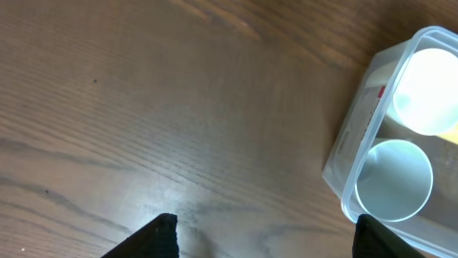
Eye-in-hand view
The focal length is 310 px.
Relative to the jaws, the side-to-side position of the container @ column 456, row 229 is 25.2 cm to the right.
Depth-wise, along the approach, the container @ column 456, row 229 lies in front of the fingers by 22.3 cm.
